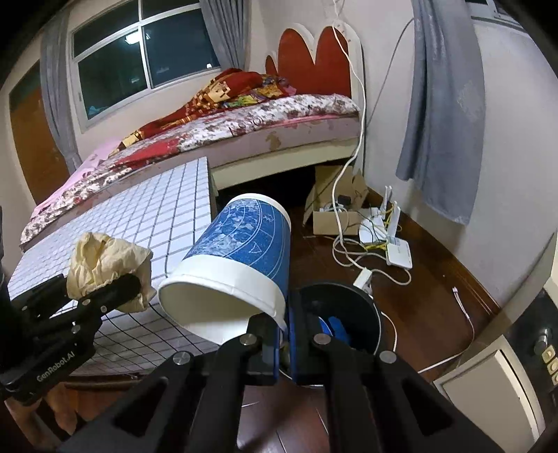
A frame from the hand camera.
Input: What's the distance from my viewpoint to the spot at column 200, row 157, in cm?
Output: approx. 71.6 cm
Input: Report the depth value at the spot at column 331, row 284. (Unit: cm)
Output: approx. 45.5 cm
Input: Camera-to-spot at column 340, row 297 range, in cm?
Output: approx. 47.1 cm
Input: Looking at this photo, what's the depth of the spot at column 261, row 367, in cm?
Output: approx. 6.7 cm
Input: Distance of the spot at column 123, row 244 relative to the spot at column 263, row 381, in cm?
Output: approx. 13.3 cm
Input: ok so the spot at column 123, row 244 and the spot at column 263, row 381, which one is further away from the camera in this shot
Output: the spot at column 123, row 244
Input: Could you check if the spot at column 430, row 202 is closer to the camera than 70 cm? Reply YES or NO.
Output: YES
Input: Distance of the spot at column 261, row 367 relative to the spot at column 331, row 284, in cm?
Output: approx. 40.8 cm
